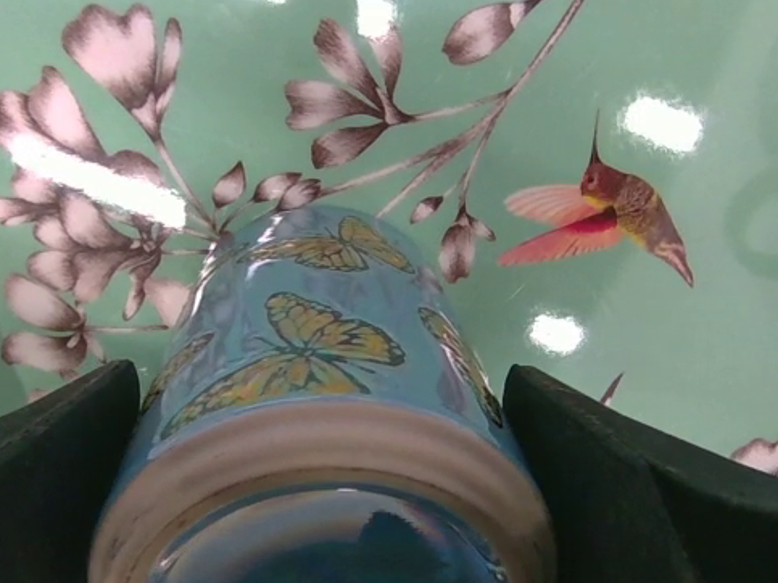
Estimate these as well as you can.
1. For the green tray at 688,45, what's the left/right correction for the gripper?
10.6 centimetres to the right
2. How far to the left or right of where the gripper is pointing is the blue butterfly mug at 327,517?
0.2 centimetres to the right
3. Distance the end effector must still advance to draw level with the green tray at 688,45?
9.1 centimetres
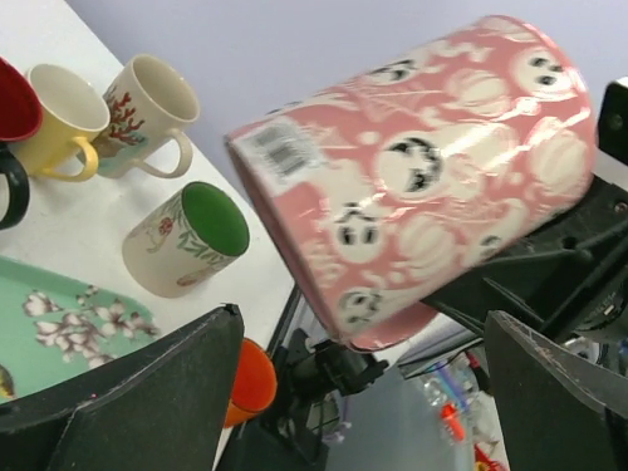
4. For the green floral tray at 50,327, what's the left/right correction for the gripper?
30.4 centimetres to the left
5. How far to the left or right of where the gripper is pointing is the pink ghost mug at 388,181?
0.8 centimetres to the right
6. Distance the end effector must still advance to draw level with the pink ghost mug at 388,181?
3.4 centimetres
